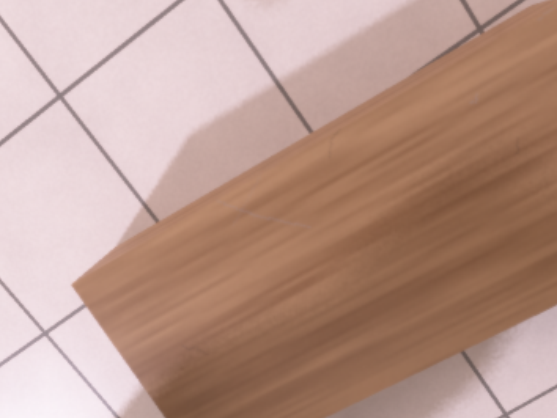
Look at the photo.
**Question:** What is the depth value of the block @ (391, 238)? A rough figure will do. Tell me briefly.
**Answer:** The block @ (391, 238) sits 12cm from the camera.

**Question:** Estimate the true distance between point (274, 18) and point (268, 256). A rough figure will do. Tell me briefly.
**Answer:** The 3D distance between point (274, 18) and point (268, 256) comes to 5cm.

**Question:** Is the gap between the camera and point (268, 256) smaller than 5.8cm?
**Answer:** No

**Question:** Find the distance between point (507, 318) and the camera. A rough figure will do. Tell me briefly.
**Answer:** The distance between the lens and point (507, 318) is 12cm.

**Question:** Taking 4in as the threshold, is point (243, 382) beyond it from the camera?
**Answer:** Yes

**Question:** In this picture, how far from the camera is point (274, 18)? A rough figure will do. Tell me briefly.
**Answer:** The z-distance from the camera to point (274, 18) is 14cm.

